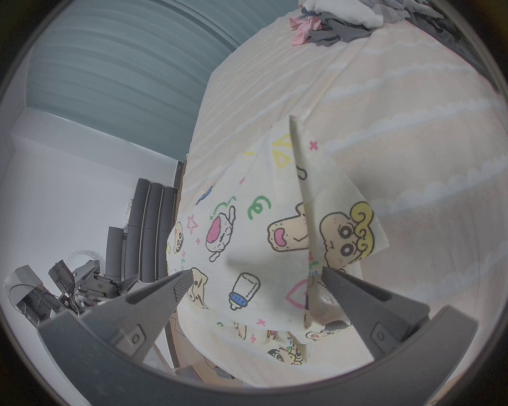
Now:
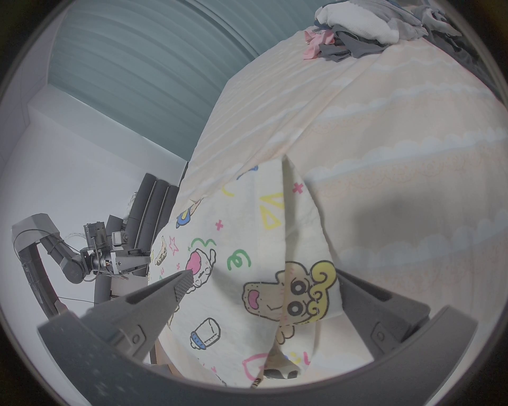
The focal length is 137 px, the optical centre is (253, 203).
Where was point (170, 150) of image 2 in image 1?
[160, 152]
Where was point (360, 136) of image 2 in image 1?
[363, 112]
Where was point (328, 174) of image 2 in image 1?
[342, 144]
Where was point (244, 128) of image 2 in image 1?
[246, 115]
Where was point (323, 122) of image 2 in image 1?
[329, 102]
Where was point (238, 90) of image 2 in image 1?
[227, 81]
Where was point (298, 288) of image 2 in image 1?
[345, 232]
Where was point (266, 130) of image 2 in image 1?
[272, 114]
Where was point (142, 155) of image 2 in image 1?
[132, 161]
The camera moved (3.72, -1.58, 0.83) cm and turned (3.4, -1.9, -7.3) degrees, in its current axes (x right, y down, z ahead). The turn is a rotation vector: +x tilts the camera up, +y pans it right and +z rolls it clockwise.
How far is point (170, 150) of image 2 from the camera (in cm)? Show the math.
Same point in image 1: (160, 152)
Lens distortion: too large to triangulate
Estimated depth ~ 173.8 cm
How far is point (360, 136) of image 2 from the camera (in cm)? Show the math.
Same point in image 1: (363, 112)
Lens distortion: too large to triangulate
Estimated depth ~ 10.2 cm
